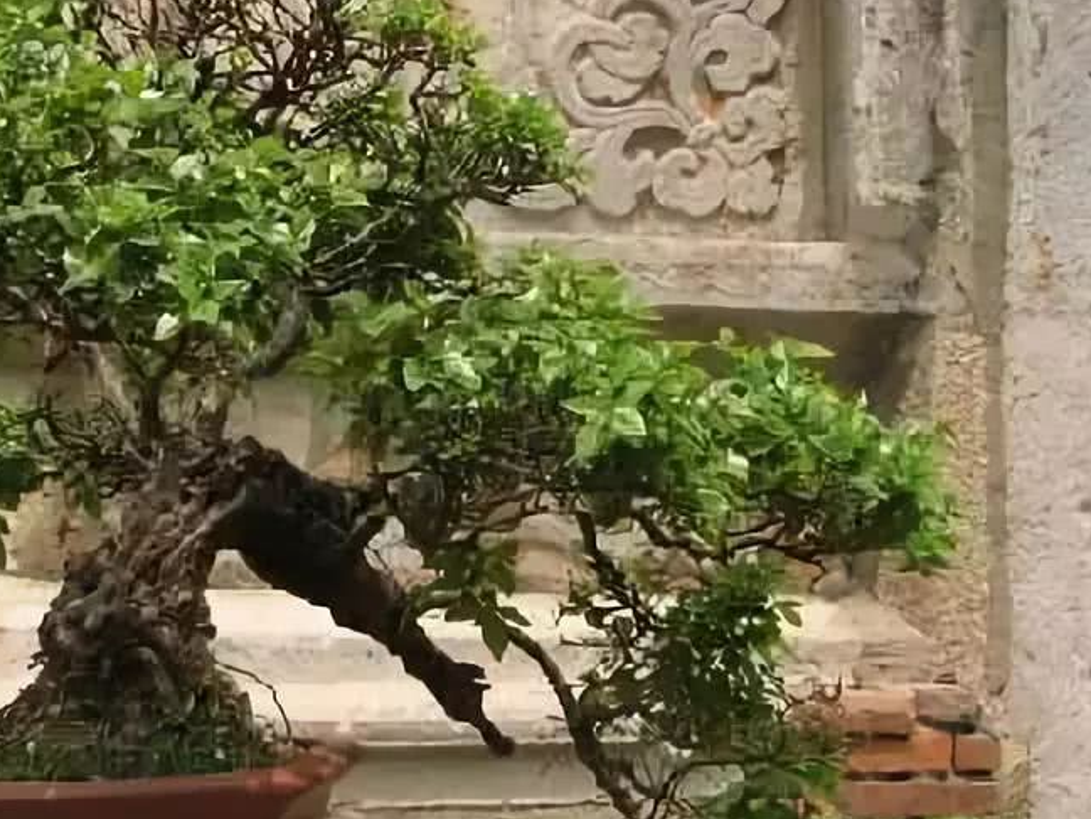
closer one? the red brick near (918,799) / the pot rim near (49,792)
Looks like the pot rim.
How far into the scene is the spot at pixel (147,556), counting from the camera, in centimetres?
That's 192 cm.
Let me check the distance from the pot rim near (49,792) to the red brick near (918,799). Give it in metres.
Around 1.70 m.
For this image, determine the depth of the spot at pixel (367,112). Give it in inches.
79 in or so.
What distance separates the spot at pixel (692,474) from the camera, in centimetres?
The camera is 175 cm from the spot at pixel (692,474).
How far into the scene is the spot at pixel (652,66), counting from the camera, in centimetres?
The depth is 330 cm.
